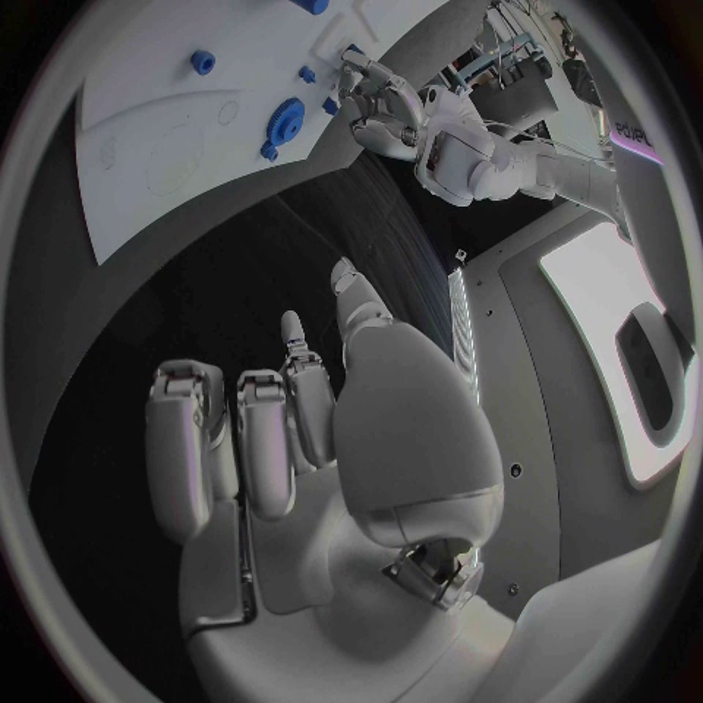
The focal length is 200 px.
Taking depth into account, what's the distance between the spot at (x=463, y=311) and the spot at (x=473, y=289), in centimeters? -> About 34.3 centimeters
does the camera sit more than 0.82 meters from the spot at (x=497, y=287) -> Yes
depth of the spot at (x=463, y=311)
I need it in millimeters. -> About 2235 millimeters
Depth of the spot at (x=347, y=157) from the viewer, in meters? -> About 0.569 meters
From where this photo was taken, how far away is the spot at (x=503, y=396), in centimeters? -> About 134.6 centimeters
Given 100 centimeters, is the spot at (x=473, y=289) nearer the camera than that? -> No
